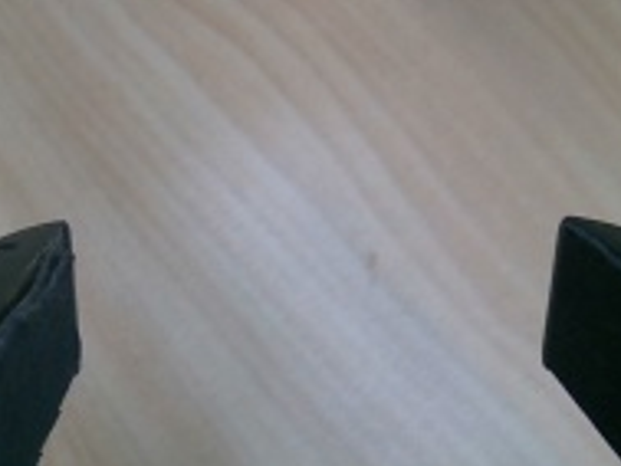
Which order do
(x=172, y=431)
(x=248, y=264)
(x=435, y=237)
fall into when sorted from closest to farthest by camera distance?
1. (x=172, y=431)
2. (x=248, y=264)
3. (x=435, y=237)

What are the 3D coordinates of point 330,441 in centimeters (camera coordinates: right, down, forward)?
(0.5, 5.3, 18.4)

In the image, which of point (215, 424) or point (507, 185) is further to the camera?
point (507, 185)

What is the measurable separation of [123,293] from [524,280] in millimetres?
119

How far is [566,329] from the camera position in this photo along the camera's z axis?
9.8 centimetres

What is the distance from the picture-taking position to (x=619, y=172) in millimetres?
245

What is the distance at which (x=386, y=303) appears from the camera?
0.201m

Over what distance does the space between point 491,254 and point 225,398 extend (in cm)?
9.3

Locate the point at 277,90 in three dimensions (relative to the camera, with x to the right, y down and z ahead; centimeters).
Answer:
(-1.0, -4.2, 21.0)

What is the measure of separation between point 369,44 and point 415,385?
0.107 m

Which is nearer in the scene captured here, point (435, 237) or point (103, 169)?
point (103, 169)

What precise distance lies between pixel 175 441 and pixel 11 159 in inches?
3.19

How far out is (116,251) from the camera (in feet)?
0.583

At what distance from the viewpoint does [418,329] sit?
0.203 meters

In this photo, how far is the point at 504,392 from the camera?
20.6 centimetres

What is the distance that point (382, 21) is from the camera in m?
0.233

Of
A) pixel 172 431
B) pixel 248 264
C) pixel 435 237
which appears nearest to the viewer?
pixel 172 431

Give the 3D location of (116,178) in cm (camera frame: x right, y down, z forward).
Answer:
(-5.1, -1.4, 18.3)

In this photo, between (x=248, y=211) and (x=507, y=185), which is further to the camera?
(x=507, y=185)

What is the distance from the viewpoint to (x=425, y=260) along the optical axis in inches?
8.29

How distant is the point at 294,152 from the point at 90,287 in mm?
70

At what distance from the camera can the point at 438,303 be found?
207 mm
